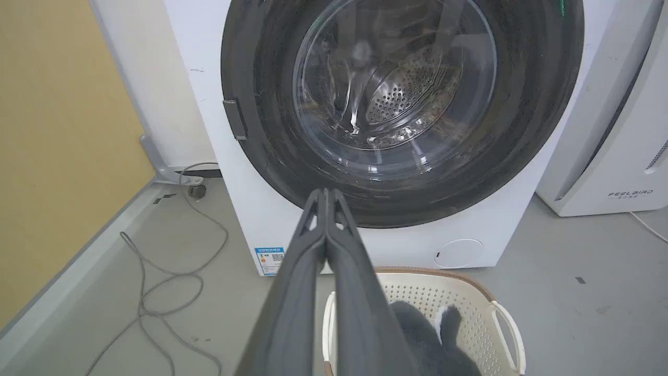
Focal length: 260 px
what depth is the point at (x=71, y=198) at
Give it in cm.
71.1cm
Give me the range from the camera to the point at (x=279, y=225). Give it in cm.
55.2cm
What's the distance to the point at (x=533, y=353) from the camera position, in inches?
19.7in
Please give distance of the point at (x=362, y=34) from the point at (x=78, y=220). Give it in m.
0.939m
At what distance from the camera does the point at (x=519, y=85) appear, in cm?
34.9cm
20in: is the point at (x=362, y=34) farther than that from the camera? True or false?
False
